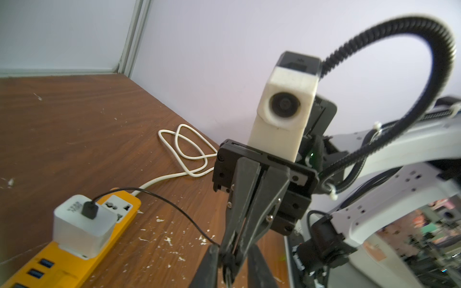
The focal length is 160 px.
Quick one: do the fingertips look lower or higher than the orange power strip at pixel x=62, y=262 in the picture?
In the picture, the fingertips appear higher than the orange power strip at pixel x=62, y=262.
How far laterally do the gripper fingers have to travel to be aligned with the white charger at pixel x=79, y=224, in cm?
From here, 15.2 centimetres left.
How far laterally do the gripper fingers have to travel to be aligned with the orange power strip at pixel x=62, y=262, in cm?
From here, 18.1 centimetres left.
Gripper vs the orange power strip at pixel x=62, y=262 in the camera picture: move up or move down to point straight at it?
In the picture, down.
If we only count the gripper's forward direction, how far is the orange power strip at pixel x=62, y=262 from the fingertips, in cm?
About 4.4 centimetres.
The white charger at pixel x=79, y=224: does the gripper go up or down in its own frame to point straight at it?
It's down in the gripper's frame.
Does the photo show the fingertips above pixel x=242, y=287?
Yes.
